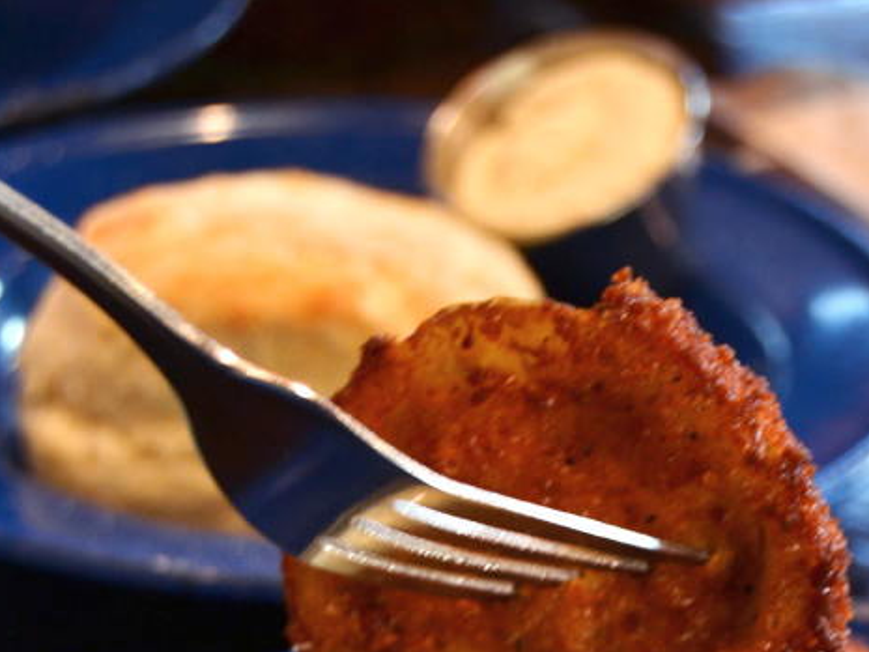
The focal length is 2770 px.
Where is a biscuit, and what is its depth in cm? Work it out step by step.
Location: (249, 303)
Endpoints: (25, 428), (441, 206)
Apparent size = √((441 − 25)² + (428 − 206)²) = 472 px
Real size ≈ 8.2 cm
Distance from the camera = focal length × real size ÷ apparent size = 2770 × 8.2 ÷ 472 = 48.1 cm
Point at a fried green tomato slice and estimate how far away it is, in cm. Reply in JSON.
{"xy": [589, 645], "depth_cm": 31.6}
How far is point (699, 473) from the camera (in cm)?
31.1
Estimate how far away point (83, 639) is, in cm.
43.9
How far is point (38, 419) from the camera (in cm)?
48.5
